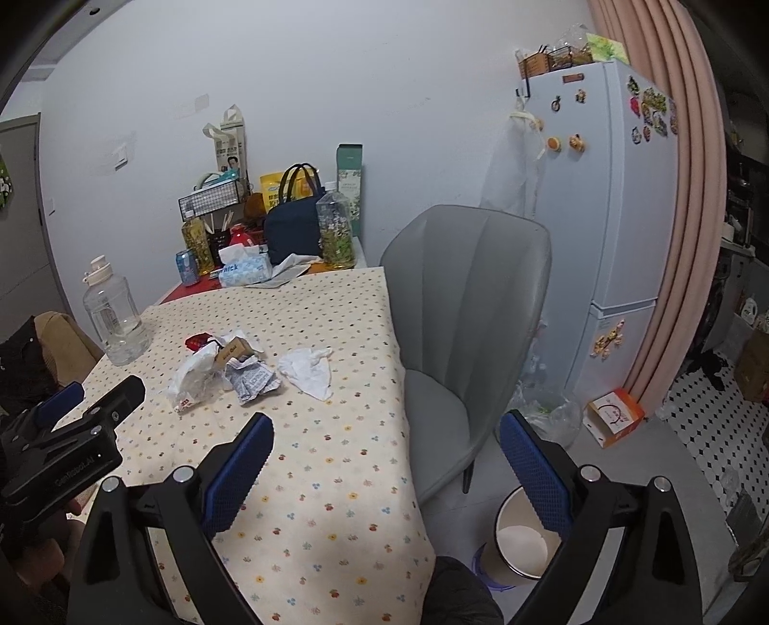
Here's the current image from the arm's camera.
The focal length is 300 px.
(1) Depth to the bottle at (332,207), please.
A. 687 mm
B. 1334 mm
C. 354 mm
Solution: A
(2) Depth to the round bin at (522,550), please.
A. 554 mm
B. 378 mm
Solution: A
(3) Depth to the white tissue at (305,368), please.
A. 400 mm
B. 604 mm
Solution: A
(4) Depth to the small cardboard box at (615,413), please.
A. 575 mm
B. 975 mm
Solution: B
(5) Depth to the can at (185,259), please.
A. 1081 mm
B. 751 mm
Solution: B
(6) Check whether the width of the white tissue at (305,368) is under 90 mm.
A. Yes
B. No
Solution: A
